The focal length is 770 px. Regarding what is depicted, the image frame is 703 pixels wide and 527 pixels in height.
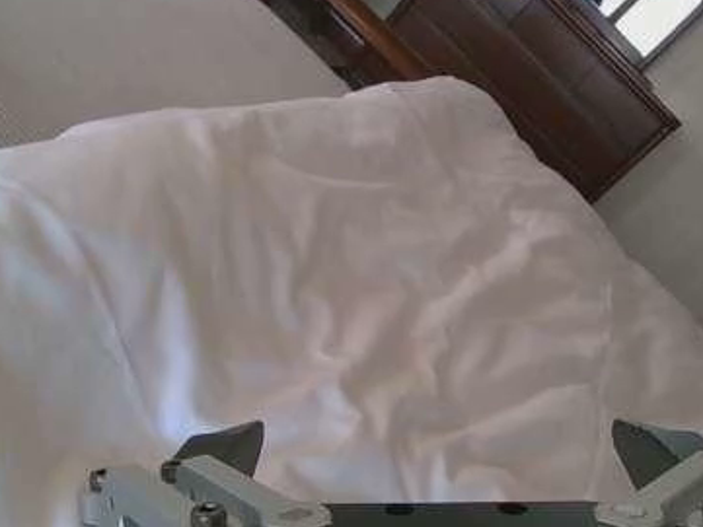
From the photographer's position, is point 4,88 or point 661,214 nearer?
point 4,88

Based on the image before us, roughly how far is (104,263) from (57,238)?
0.091 ft

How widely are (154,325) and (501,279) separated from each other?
0.549 m

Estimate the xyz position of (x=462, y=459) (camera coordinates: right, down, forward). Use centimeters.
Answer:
(8.1, 14.2, 55.1)

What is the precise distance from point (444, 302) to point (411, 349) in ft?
0.375

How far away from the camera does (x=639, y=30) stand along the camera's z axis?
3.307 m

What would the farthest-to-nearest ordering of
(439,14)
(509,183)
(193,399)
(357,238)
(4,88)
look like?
(439,14)
(509,183)
(4,88)
(357,238)
(193,399)

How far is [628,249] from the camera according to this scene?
3.582 m

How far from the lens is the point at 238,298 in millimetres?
498

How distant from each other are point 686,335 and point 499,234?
599 millimetres

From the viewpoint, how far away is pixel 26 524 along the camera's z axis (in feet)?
1.039

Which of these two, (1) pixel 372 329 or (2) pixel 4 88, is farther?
(2) pixel 4 88

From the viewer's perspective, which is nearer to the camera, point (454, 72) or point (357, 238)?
point (357, 238)

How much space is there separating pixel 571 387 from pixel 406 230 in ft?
0.788

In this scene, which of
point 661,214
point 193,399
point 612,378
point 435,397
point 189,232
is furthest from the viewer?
point 661,214

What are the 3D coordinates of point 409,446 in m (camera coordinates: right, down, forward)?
(0.040, 0.125, 0.521)

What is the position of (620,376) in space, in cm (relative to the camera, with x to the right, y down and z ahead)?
(33.7, 14.2, 94.1)

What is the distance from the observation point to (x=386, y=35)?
1742mm

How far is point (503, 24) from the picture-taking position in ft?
9.994

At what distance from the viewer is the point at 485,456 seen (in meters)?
0.579

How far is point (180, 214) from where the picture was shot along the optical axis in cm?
47.1

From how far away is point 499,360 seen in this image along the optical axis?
728 millimetres

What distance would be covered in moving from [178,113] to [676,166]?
10.763 feet
